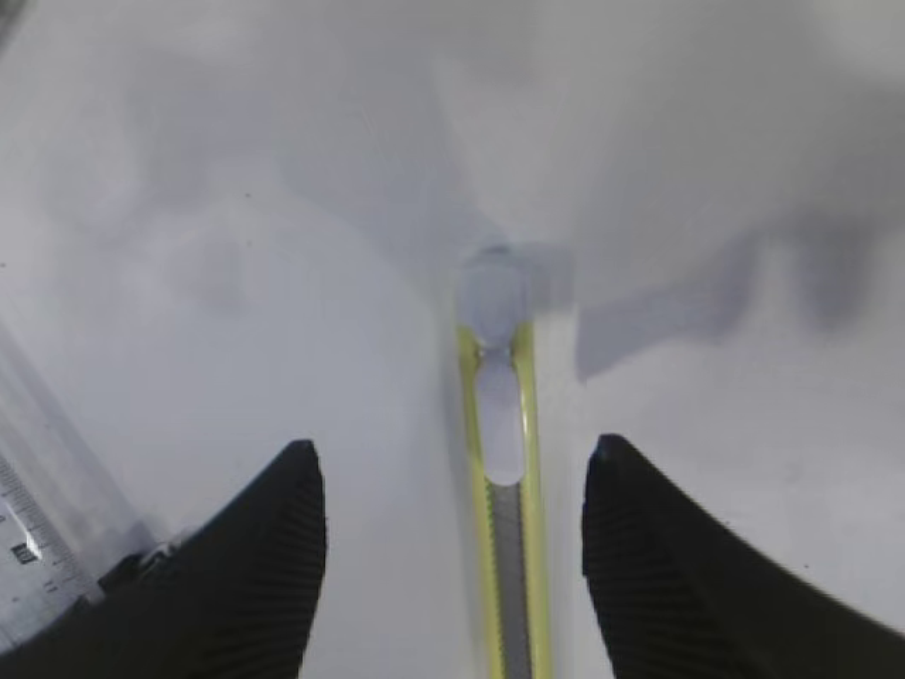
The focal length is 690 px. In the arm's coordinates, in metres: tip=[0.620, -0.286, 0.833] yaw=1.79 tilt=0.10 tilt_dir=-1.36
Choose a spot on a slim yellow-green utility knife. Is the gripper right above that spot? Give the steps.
Slim yellow-green utility knife: at (495, 304)
Going straight down, the gripper lands at: (457, 390)
Offset right in the image ≈ 0.007 m
Offset up in the image ≈ 0.019 m
Image right, in the arm's axes = (cos(yaw), sin(yaw)) = (cos(1.79), sin(1.79)) = (-0.217, 0.976)
Image up, in the arm's axes = (-sin(yaw), cos(yaw)) = (-0.976, -0.217)
Move = offset right × image right + offset up × image up = 0.007 × (-0.217, 0.976) + 0.019 × (-0.976, -0.217) = (-0.020, 0.003) m
Goal = tip + move = (0.620, -0.286) + (-0.020, 0.003) = (0.600, -0.283) m
Distance to move = √((-0.020)² + 0.003²) = 0.02022 m
Lined up (within 0.02 m)? 0.02022 ≥ 0.02, so no
